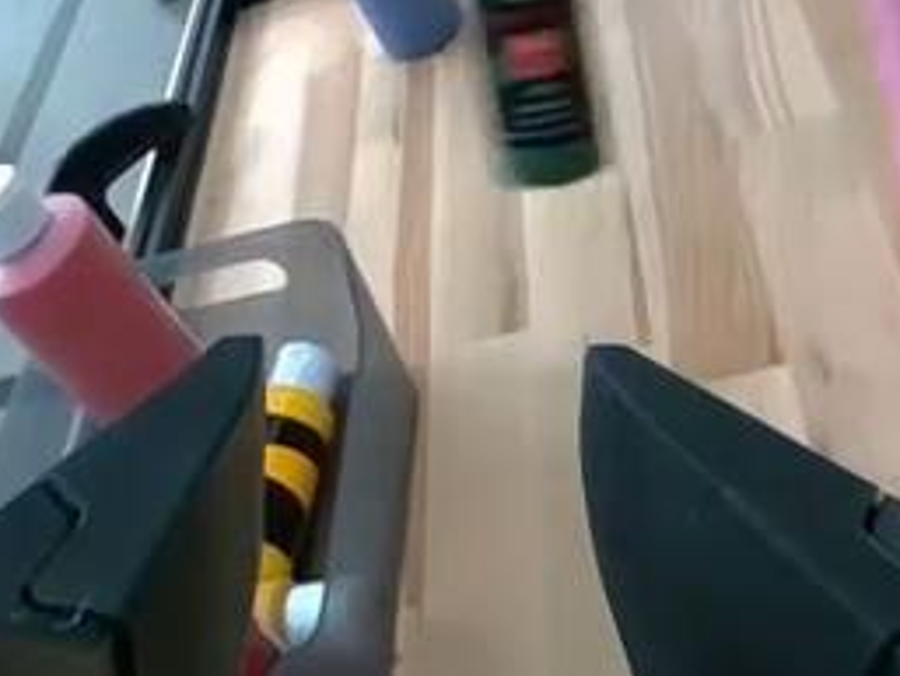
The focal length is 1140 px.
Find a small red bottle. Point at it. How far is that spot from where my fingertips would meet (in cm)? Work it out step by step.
Where the fingertips would meet: pixel (431, 414), depth ≈ 11.0 cm
Small red bottle: pixel (57, 281), depth ≈ 39.2 cm
Ahead = object depth - fingertip depth = 39.2 - 11.0 = 28.2 cm
Right of the fingertips ≈ -10.3 cm
Down from the fingertips ≈ 0.4 cm
Total distance = sqrt(ahead^2 + right^2 + down^2) = sqrt(28.2^2 + (-10.3)^2 + 0.4^2) = 30.0 cm
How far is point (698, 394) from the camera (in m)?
0.09
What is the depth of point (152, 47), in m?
2.77
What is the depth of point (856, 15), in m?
0.49
